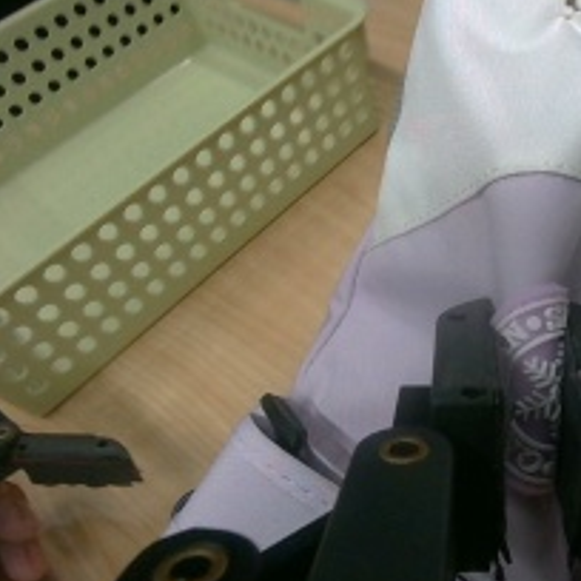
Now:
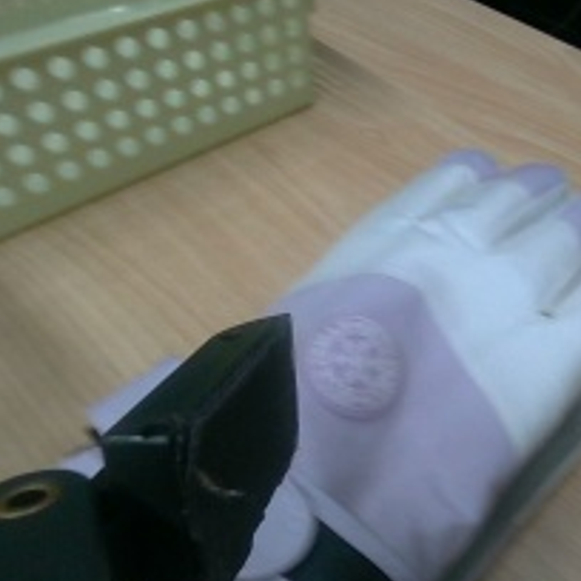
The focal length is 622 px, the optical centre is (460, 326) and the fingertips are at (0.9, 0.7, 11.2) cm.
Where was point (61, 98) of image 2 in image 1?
[185, 198]
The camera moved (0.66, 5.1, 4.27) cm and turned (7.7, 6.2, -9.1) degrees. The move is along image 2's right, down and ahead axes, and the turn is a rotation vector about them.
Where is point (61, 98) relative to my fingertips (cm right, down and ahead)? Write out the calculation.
Match in image 1: (185, 198)
Lens distortion: small
Without the rotation = (185, 198) rotated by (-7.7, -6.2, 9.1) degrees = (127, 230)
Disparity in y = 230 - 98 = 132 px
Pixels from centre = 230 - 326 = -96 px
Depth = (focal length * move down - pixels from centre * move ahead) / disparity = (622 * 5.1 - (-96) * 4.27) / 132 = (3172.2 - (-409.92)) / 132 = 3582.12 / 132 = 27.1 cm
Right of the camera ~ -17.6 cm
Down from the camera ~ -10.1 cm
Offset = (right, down, depth) - fingertips = (-17.6, -10.1, 27.1) - (0.9, 0.7, 11.2) = (-18.5, -10.8, 15.9) cm
Would closing now pinch that exact spot? no
